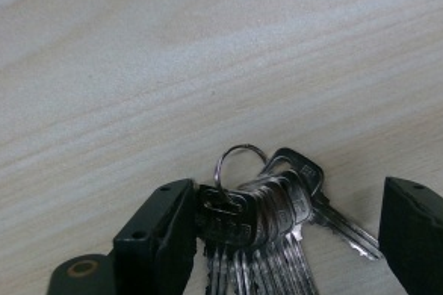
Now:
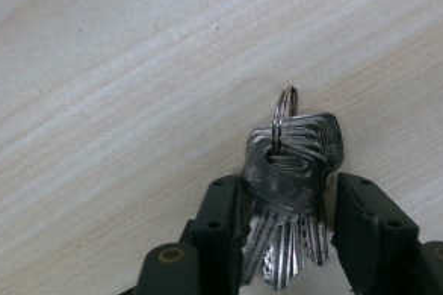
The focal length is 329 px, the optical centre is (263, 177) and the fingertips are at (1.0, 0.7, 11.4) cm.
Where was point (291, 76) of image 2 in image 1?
[275, 143]
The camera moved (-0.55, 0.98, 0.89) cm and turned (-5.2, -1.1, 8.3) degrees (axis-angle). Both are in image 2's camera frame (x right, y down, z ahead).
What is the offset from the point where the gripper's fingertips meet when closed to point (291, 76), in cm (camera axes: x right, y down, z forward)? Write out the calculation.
Same point in image 1: (275, 143)
Lens distortion: small
Corrected for the turn = (275, 143) rotated by (5.2, 1.1, -8.3) degrees = (274, 111)
Parallax in y = 111 − 76 = 35 px
Pixels from centre = 111 − 177 = -66 px
Depth = (focal length × move down − pixels from centre × move ahead) / parallax = (329 × 0.98 − (-66) × 0.89) / 35 = (322.42 − (-58.74)) / 35 = 381.16 / 35 = 10.9 cm
Right of the camera = (x − centre x) × depth / focal length = (291 − 263) × 10.9 / 329 = 0.9 cm
Down from the camera = (y − centre y) × depth / focal length = (76 − 177) × 10.9 / 329 = -3.3 cm
Offset = (right, down, depth) − fingertips = (0.9, -3.3, 10.9) − (1.0, 0.7, 11.4) = (-0.1, -4.0, -0.5) cm
Between the fingers? no
